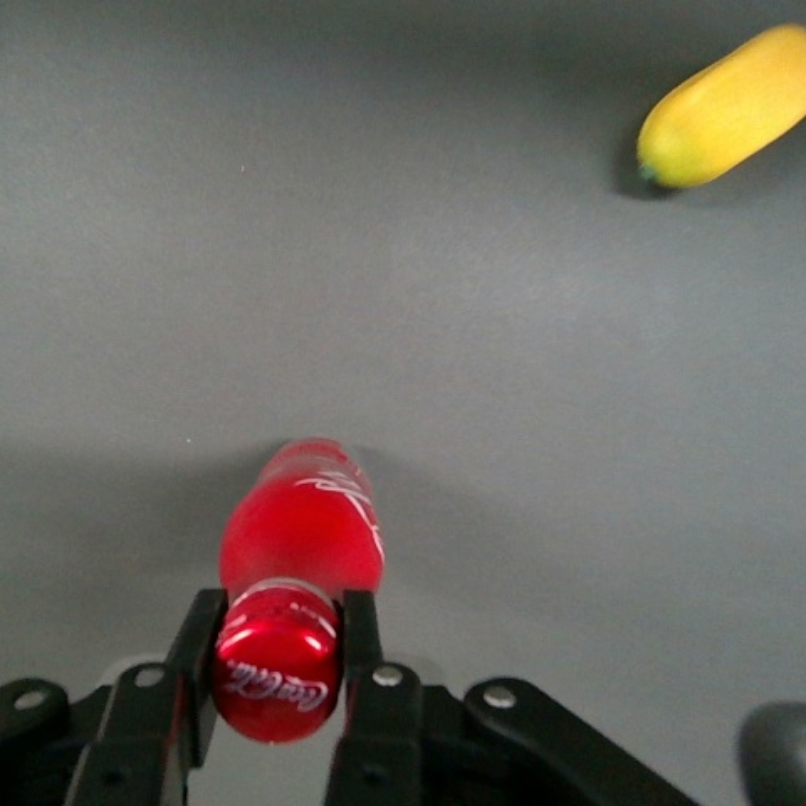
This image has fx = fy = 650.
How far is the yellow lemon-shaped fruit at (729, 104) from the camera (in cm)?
29.5
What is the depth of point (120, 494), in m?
0.341
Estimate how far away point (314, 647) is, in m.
0.125
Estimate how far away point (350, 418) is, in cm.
33.7
